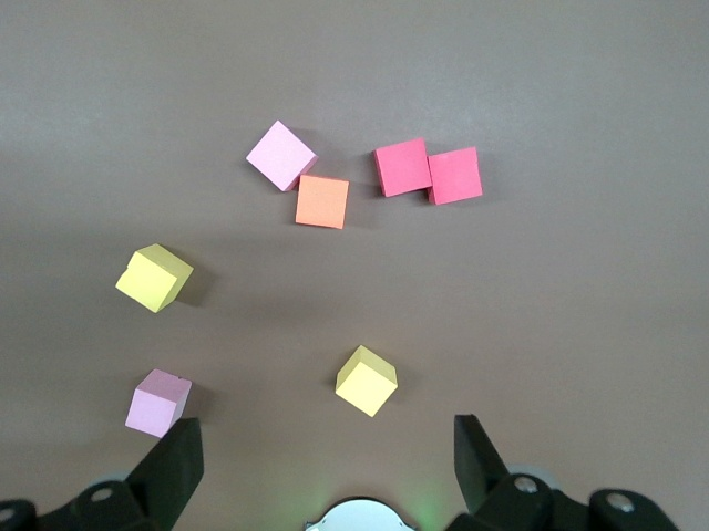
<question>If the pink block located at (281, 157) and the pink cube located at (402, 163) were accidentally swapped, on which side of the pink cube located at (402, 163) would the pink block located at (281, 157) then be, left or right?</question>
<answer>Right</answer>
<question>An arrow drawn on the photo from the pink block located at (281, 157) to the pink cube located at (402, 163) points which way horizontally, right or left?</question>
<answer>Right</answer>
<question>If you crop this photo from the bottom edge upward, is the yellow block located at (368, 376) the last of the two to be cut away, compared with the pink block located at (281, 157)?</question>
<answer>No</answer>
